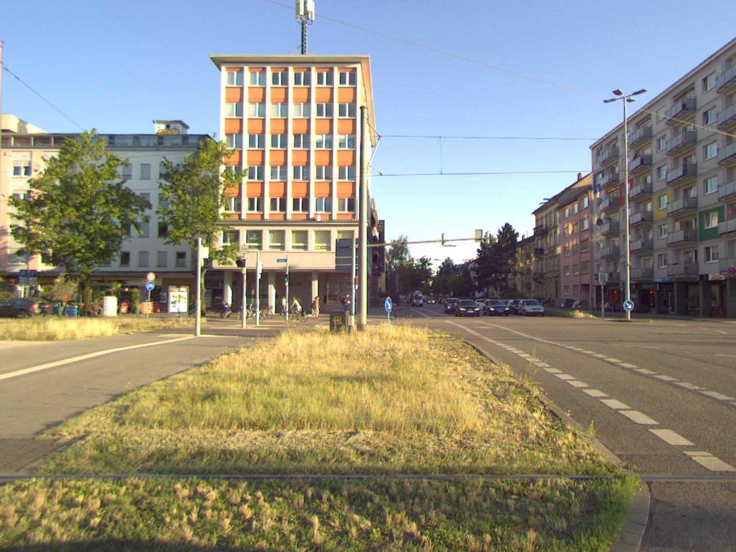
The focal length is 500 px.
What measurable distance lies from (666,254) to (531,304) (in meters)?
15.7

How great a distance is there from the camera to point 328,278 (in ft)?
171

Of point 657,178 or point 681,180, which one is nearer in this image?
point 681,180

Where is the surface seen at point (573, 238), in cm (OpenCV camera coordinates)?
(2984, -529, 7196)

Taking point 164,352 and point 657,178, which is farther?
point 657,178

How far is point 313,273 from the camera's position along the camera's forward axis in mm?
47445

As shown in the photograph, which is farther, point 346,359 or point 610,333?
point 610,333

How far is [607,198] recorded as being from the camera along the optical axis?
58496mm

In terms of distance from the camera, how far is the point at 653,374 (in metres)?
8.27

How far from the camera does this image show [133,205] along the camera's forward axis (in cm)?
4522

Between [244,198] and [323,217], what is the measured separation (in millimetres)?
7613

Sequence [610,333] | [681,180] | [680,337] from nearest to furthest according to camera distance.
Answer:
[680,337], [610,333], [681,180]

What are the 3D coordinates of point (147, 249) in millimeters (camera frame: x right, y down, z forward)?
(-22838, -2634, 52852)

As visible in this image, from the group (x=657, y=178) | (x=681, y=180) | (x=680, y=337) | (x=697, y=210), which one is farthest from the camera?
(x=657, y=178)

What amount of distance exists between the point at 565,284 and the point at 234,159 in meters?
52.8

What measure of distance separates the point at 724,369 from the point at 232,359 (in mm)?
8993

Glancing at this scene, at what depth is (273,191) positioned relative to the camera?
46.0 metres

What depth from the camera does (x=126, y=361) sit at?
9.63 meters

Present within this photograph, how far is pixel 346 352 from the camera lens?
10648 millimetres

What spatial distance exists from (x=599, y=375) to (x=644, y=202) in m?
52.5

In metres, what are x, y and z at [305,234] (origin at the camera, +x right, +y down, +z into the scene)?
(-5.73, -3.62, 45.86)

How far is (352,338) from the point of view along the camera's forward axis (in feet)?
43.9

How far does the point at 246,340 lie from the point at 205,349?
1.98m
